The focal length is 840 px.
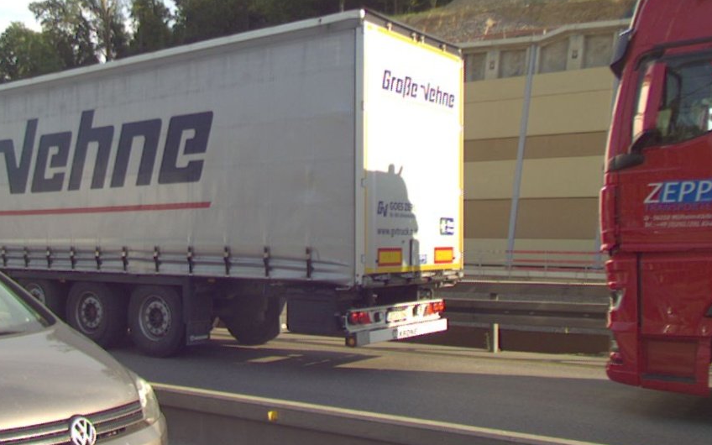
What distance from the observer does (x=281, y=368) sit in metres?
10.1

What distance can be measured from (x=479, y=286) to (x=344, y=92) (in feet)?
13.0

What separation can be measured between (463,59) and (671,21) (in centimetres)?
392

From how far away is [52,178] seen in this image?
11.8 metres

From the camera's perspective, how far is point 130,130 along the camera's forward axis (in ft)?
36.1

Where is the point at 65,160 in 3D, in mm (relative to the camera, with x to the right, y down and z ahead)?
(-4164, -878, 11623)

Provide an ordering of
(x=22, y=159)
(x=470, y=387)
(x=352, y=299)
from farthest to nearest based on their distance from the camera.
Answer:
(x=22, y=159) → (x=352, y=299) → (x=470, y=387)

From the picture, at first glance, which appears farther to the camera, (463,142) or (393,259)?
(463,142)

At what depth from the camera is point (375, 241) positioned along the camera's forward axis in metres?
9.24

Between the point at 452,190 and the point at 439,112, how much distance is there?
96 cm

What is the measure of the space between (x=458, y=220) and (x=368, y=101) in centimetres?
259

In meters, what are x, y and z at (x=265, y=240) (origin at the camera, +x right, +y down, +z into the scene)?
(-1.05, 0.21, 9.83)

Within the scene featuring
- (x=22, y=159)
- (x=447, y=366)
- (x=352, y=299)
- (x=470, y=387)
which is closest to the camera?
(x=470, y=387)

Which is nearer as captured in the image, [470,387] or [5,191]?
[470,387]

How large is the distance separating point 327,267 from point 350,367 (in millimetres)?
1576

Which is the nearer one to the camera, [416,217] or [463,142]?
[416,217]

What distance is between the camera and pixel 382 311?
9976 millimetres

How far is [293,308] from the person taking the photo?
40.5 feet

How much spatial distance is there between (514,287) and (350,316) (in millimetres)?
3128

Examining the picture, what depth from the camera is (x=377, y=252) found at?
9354mm

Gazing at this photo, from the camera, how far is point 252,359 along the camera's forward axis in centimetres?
1100

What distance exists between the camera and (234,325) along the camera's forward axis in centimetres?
1250

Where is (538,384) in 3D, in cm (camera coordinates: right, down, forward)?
(183, 164, 920)
